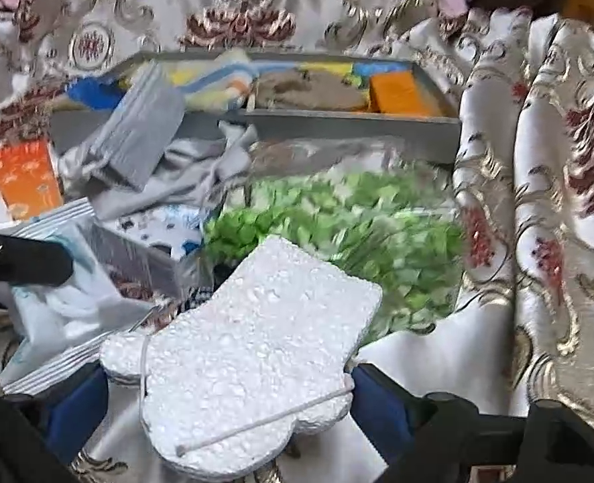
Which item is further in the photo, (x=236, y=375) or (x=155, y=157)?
(x=155, y=157)

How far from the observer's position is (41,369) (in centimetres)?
18.5

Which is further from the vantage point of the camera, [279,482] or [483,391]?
[483,391]

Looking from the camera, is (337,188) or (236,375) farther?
(337,188)

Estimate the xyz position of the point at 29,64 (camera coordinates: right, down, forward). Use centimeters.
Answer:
(-34.3, -23.7, 55.5)

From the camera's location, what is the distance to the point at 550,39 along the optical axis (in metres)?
0.522

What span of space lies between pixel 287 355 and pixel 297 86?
349mm

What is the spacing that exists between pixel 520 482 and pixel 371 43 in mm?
677

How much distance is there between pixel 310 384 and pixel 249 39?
59.8 centimetres

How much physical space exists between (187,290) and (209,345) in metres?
0.137

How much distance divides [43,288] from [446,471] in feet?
0.576

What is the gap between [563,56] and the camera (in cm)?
44.5

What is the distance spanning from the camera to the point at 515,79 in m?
0.472

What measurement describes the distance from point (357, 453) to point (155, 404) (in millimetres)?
96

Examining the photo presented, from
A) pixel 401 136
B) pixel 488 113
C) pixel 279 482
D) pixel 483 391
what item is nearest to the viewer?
pixel 279 482

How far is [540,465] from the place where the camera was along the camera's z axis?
66mm

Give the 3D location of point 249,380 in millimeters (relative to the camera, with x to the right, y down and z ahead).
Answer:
(-12, 38, 131)

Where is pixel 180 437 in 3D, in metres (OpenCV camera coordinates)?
(-0.028, 0.049, 0.116)

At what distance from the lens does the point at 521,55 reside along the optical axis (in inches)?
20.01

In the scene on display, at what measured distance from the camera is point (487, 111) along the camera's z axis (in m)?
0.420

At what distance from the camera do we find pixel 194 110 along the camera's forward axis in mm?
353

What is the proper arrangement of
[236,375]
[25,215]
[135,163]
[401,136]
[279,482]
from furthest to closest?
[401,136] → [135,163] → [25,215] → [279,482] → [236,375]

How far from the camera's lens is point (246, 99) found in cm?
37.4
